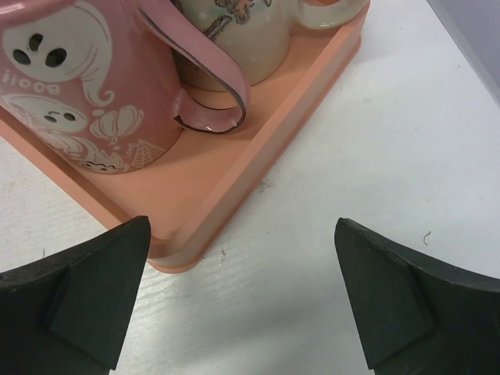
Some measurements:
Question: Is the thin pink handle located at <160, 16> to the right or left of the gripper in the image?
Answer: Left

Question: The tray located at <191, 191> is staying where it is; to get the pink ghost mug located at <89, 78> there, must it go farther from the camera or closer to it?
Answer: Farther

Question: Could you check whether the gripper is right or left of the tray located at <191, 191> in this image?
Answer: Right

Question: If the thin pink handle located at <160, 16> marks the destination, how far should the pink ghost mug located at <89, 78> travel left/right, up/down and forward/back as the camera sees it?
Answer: Right: 0.028 meters; up: 0.025 meters; forward: 0.001 meters

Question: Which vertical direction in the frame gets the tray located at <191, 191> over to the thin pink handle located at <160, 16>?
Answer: Up

